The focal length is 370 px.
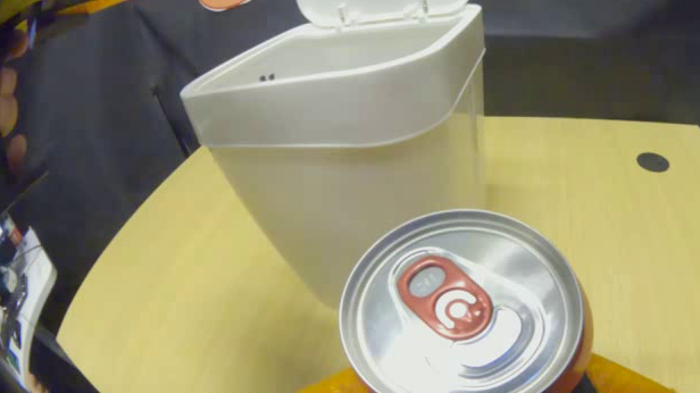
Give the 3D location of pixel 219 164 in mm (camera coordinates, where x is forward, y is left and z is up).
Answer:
(267, 103, 27)

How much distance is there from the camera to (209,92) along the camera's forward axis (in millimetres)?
221

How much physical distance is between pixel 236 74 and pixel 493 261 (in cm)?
27.4

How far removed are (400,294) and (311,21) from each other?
352 millimetres

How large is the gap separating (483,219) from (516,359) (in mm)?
46

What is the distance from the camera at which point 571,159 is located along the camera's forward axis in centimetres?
46.8

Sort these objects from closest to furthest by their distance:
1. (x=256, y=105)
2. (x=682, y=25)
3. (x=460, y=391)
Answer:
(x=460, y=391), (x=256, y=105), (x=682, y=25)

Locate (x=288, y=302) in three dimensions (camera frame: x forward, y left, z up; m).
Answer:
(0.418, 0.082, -0.139)

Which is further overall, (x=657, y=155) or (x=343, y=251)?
(x=657, y=155)

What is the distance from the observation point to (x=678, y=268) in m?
0.27

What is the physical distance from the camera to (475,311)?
8.3cm

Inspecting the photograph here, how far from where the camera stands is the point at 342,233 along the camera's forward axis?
26.9cm

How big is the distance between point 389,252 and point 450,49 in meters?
0.15

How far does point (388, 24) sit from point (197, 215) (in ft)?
1.64

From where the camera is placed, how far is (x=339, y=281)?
0.33 meters

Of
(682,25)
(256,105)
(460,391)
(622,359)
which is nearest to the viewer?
(460,391)

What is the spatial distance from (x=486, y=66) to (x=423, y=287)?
579 mm

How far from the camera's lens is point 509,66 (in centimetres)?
53.4

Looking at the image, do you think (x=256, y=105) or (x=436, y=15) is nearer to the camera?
(x=256, y=105)

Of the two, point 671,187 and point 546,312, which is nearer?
point 546,312

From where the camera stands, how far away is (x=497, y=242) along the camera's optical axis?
9.4cm

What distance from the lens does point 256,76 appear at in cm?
30.5

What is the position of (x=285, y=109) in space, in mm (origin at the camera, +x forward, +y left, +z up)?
(200, 39, 54)
